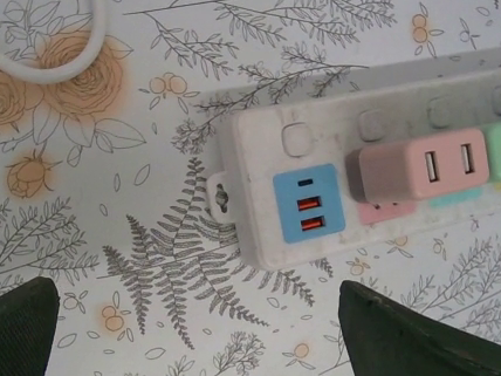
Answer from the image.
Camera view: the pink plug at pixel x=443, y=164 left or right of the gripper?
right
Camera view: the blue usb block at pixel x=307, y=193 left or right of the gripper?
right
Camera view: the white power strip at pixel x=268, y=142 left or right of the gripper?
right
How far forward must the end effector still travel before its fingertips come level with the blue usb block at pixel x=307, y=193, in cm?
7.6cm
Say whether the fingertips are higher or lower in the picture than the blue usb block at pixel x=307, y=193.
lower
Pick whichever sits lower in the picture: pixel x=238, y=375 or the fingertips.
pixel x=238, y=375
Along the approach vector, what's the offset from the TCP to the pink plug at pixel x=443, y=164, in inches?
2.4in
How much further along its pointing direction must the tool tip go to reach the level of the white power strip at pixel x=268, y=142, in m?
0.090m
